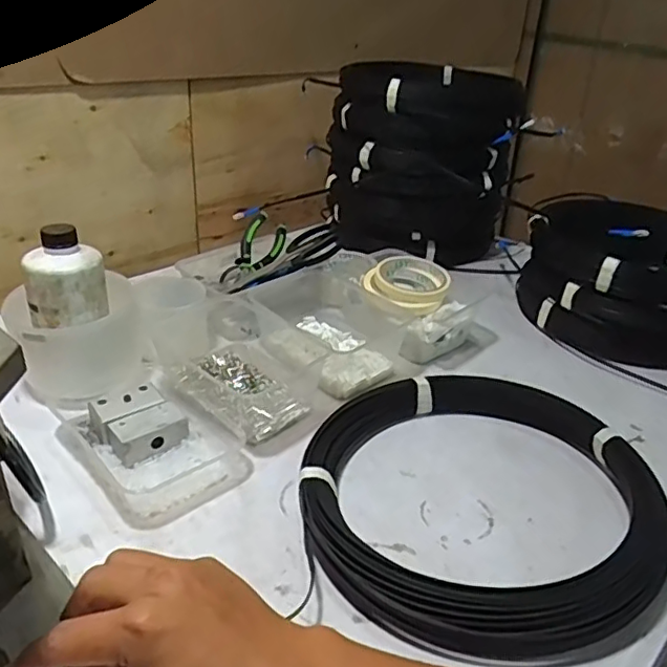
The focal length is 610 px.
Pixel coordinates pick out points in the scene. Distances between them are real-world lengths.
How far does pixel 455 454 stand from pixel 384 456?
68 millimetres

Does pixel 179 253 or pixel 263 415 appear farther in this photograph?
pixel 179 253

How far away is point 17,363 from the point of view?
287mm

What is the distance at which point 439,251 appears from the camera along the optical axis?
92.3 centimetres

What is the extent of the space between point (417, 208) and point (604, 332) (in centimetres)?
32.1

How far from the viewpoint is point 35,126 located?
0.81 meters

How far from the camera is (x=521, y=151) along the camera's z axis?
60.99 inches

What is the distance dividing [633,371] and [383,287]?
0.30 m

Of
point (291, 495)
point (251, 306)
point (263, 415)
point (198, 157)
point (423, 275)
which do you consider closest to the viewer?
point (291, 495)

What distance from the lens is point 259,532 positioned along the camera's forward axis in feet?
1.58

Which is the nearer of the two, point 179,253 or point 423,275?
point 423,275

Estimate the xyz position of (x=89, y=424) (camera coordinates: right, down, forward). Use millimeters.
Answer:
(-229, 85, 571)

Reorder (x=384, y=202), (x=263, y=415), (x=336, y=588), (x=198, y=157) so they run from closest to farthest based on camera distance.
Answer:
1. (x=336, y=588)
2. (x=263, y=415)
3. (x=384, y=202)
4. (x=198, y=157)

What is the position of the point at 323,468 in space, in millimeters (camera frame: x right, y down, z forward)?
(-8, 112, 505)

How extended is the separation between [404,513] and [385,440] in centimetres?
8.9

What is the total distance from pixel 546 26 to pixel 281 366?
125.8cm

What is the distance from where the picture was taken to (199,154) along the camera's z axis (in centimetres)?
101.5

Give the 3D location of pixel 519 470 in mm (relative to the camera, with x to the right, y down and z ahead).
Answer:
(170, 125, 554)

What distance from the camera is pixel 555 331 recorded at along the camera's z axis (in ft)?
2.50

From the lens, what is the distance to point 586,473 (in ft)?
1.81

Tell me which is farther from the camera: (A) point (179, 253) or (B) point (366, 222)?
(A) point (179, 253)

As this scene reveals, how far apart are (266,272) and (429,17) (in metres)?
0.69

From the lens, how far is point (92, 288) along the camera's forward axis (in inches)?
22.75
